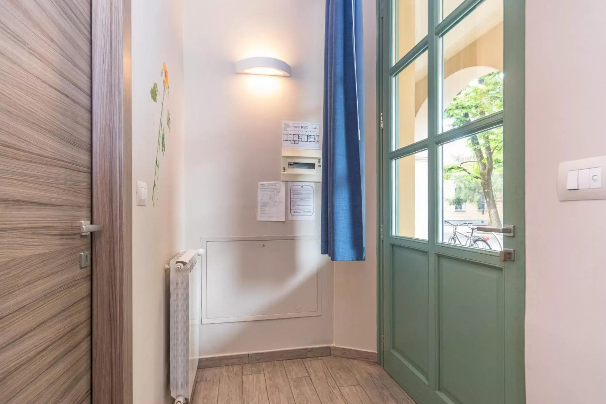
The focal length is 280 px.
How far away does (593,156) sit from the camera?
2.60 ft

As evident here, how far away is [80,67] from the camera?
84cm

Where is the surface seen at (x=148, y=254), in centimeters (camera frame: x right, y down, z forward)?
(-65, 22, 116)

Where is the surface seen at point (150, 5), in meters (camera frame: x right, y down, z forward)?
(-0.65, -0.83, 1.21)

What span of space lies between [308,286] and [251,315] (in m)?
0.47

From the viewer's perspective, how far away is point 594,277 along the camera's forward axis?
79 cm

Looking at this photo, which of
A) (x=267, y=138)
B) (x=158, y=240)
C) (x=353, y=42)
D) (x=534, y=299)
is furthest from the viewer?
(x=267, y=138)

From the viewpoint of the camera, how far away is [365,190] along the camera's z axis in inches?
82.5

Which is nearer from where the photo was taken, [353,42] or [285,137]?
[353,42]

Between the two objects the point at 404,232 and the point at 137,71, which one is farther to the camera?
the point at 404,232

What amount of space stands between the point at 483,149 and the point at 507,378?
91cm

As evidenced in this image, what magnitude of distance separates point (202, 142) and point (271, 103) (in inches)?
22.9

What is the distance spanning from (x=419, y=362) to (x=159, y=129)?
6.14 ft

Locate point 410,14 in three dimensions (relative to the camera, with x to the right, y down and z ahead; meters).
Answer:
(0.66, -1.15, 1.81)

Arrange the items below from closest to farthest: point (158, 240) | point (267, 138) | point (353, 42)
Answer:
point (158, 240), point (353, 42), point (267, 138)

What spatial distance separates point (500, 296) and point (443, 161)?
69 cm

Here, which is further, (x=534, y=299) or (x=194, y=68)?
(x=194, y=68)

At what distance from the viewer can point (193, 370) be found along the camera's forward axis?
1.63 metres

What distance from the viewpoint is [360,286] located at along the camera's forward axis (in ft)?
6.91

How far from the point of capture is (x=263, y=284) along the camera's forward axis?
2.08m

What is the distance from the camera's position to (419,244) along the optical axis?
1650mm

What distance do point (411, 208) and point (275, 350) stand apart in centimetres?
140

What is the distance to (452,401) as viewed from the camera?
137 cm
